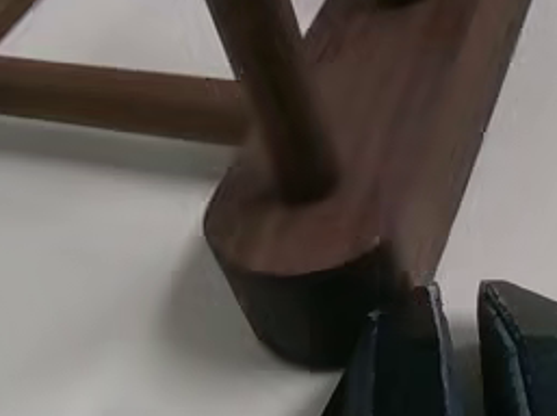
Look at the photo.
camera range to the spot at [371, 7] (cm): 12.7
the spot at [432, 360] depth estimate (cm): 7.8
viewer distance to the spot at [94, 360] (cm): 12.0
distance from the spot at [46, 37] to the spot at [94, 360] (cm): 8.9
